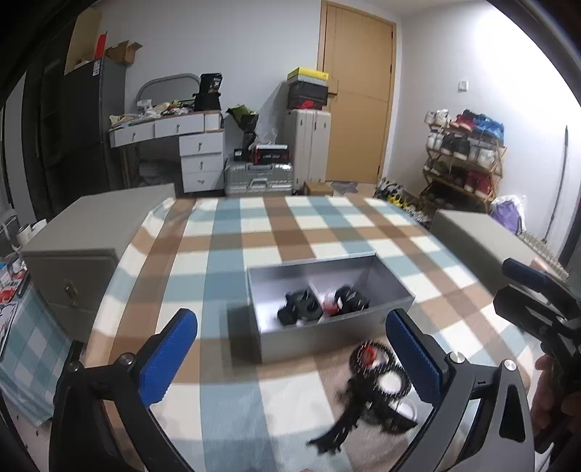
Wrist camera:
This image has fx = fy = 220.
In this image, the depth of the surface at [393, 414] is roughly 16 cm.
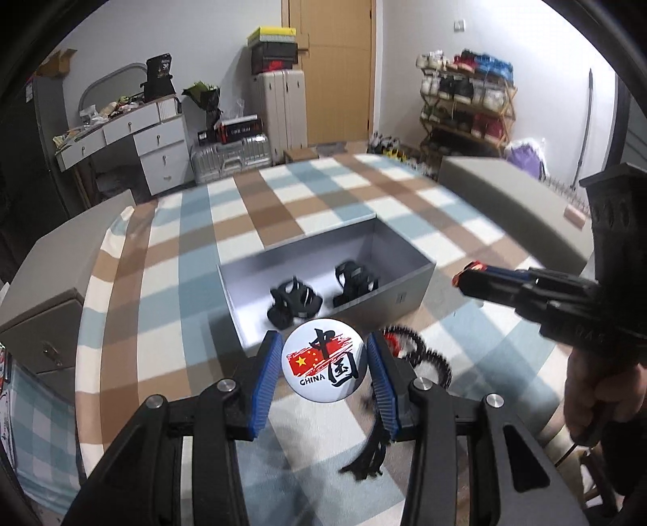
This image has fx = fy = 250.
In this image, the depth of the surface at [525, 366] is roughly 19 cm.
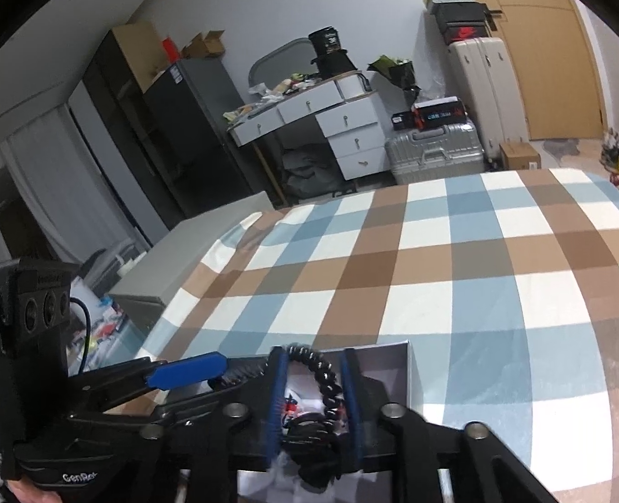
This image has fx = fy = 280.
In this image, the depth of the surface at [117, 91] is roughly 183 cm.
